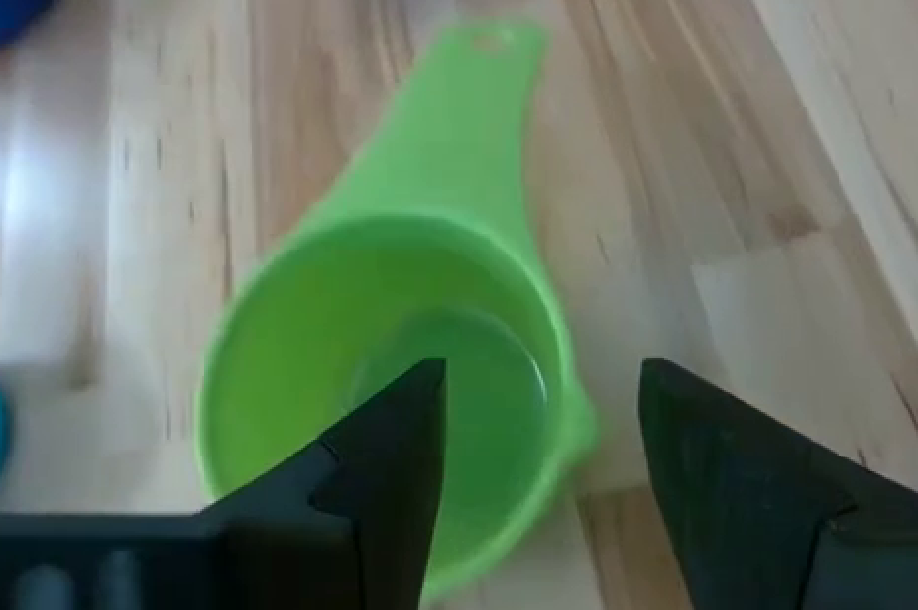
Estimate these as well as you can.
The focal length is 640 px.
To reach the green cup near (490, 393), the hand has to go left.
According to the wrist camera, the green cup near (490, 393) sits relative to the claw's center line at 3.0 cm down.
